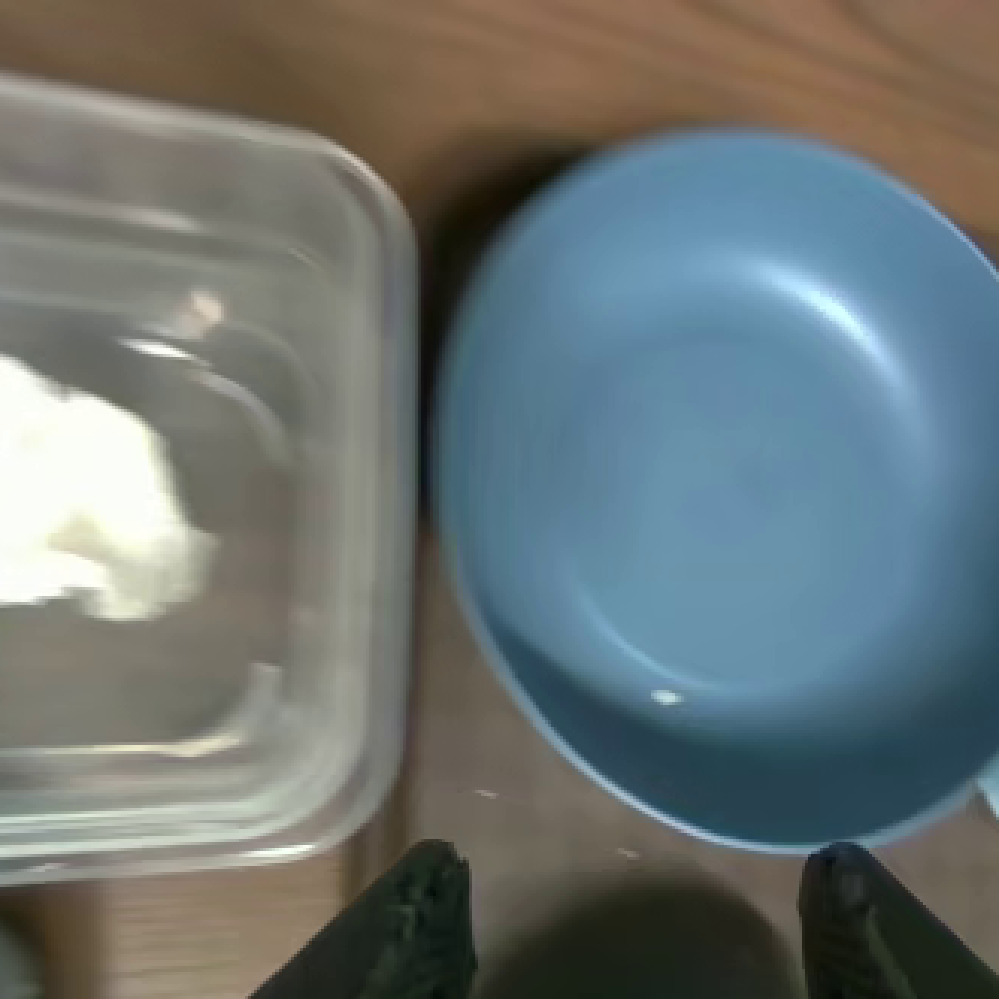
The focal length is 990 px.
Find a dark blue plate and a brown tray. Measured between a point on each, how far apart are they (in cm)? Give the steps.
Dark blue plate: at (764, 525), depth ≈ 31.8 cm
Brown tray: at (637, 918), depth ≈ 28.6 cm
Offset across the image ≈ 12.2 cm
Depth offset = 31.8 - 28.6 = 3.2 cm
Total distance = sqrt(offset across the image^2 + depth offset^2) = sqrt(12.2^2 + 3.2^2) = 12.6 cm
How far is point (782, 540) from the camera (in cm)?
32.0
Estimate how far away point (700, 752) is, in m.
0.289
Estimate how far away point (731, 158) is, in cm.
28.8
